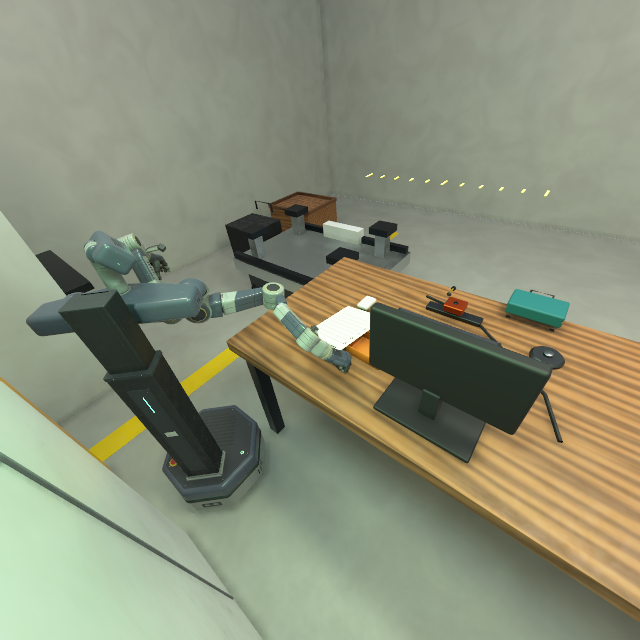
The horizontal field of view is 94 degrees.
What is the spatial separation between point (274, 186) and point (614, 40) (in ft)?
12.85

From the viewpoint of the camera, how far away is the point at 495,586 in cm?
127.4

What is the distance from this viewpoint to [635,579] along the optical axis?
0.68 meters

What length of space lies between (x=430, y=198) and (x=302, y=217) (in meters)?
2.46

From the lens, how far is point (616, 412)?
3.263 feet

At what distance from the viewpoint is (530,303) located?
1331 mm

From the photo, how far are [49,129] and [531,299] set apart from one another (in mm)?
3809

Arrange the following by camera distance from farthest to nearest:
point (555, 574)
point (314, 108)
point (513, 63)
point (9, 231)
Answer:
point (314, 108), point (513, 63), point (9, 231), point (555, 574)

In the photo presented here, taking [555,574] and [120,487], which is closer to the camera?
[120,487]

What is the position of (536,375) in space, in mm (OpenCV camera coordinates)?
(504, 129, 685)

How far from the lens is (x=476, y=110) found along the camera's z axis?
361.6 centimetres

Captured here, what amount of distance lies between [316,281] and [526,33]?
3665 millimetres

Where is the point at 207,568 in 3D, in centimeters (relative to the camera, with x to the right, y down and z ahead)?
(-50.1, 110.7, 131.3)

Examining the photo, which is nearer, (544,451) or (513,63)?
(544,451)

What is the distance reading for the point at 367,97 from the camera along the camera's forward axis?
432.7 cm

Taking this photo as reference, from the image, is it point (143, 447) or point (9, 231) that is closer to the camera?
point (9, 231)

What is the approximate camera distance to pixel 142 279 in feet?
3.75

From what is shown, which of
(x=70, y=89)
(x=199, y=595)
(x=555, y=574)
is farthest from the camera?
(x=70, y=89)

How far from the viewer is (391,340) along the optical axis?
93.6 centimetres

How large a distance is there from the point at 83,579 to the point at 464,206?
5000 millimetres

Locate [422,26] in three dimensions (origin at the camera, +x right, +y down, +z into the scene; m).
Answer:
(1.222, -3.499, 3.514)

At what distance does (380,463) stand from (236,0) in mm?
4819

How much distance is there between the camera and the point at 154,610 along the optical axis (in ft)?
1.77
